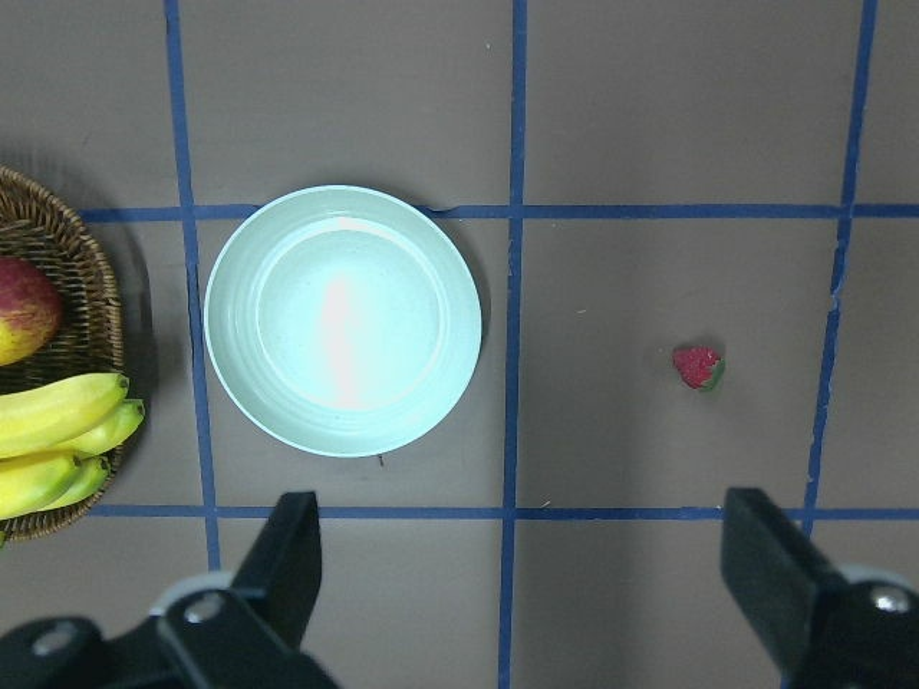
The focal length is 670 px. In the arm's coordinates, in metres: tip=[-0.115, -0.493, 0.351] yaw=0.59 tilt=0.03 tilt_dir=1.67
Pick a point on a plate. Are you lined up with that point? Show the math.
Plate: at (342, 315)
Going straight down, the gripper lands at: (491, 309)
Gap right in the picture ≈ -0.110 m
Gap up in the picture ≈ -0.002 m
Picture right, in the arm's axes = (cos(yaw), sin(yaw)) = (cos(0.59), sin(0.59)) = (0.831, 0.556)
Picture up, in the arm's axes = (-sin(yaw), cos(yaw)) = (-0.556, 0.831)
Move = gap right * picture right + gap up * picture up = -0.110 * (0.831, 0.556) + (-0.002) * (-0.556, 0.831) = (-0.090, -0.063) m
New position = tip + move = (-0.115, -0.493) + (-0.090, -0.063) = (-0.205, -0.556) m
Distance to move = sqrt((-0.090)^2 + (-0.063)^2) = 0.110 m
Lined up (within 0.02 m)? 0.110 >= 0.02, so no
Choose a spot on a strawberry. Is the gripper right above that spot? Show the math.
Strawberry: at (700, 365)
Going straight down, the gripper lands at: (491, 309)
Gap right in the picture ≈ 0.148 m
Gap up in the picture ≈ -0.039 m
Picture right, in the arm's axes = (cos(yaw), sin(yaw)) = (cos(0.59), sin(0.59)) = (0.831, 0.556)
Picture up, in the arm's axes = (-sin(yaw), cos(yaw)) = (-0.556, 0.831)
Move = gap right * picture right + gap up * picture up = 0.148 * (0.831, 0.556) + (-0.039) * (-0.556, 0.831) = (0.145, 0.050) m
New position = tip + move = (-0.115, -0.493) + (0.145, 0.050) = (0.030, -0.443) m
Distance to move = sqrt(0.145^2 + 0.050^2) = 0.153 m
Lined up (within 0.02 m)? 0.153 >= 0.02, so no
